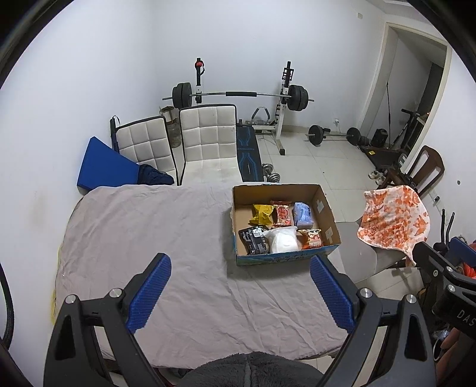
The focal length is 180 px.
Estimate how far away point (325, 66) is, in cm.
164.5
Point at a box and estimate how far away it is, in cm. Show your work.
Position in the image: (309, 194)
Endpoints: (232, 226), (333, 215)
Span in the image = sqrt((333 - 232)**2 + (226 - 215)**2) = 102 px
Actual span ~ 35.6 cm
Depth = focal length * actual span / span in the image = 180 * 35.6 / 102 = 62.8 cm
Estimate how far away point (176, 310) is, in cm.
44.5
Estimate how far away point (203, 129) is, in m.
1.177
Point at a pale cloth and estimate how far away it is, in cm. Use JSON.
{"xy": [395, 219], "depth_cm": 75.2}
